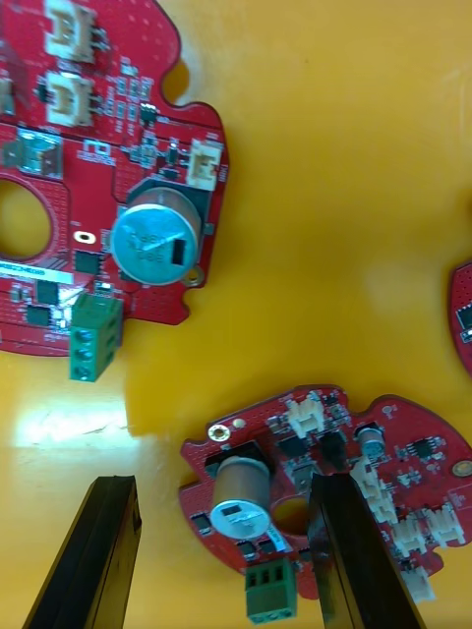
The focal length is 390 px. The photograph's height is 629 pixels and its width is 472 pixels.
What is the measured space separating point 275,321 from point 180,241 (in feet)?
0.145

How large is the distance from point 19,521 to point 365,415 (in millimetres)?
119

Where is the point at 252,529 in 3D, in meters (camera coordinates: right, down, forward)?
(0.007, 0.059, 0.102)

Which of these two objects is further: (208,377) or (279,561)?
(279,561)

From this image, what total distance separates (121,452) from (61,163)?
0.086 m

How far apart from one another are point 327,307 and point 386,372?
0.095 feet

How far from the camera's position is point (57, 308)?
9.6cm

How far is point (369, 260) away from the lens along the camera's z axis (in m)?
0.100

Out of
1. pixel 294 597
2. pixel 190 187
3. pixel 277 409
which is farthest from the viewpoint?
pixel 294 597

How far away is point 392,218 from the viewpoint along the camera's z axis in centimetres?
9.6

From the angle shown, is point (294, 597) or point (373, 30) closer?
point (373, 30)

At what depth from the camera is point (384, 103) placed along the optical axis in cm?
8.7

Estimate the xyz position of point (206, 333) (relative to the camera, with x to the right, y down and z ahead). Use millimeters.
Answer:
(-6, 8, 106)

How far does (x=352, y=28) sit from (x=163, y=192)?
0.054m

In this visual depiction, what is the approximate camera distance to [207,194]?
7.9 cm

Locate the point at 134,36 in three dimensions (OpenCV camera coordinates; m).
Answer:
(-0.017, -0.049, 0.069)

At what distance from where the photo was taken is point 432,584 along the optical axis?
0.149 m

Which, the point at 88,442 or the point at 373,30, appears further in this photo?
the point at 88,442

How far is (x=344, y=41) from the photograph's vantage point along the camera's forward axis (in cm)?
8.2

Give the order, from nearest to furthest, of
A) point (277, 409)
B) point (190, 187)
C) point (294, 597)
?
point (190, 187), point (277, 409), point (294, 597)

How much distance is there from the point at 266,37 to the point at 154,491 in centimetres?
13.1

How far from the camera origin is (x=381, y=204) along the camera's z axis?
3.74 inches

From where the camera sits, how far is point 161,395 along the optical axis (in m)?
0.113
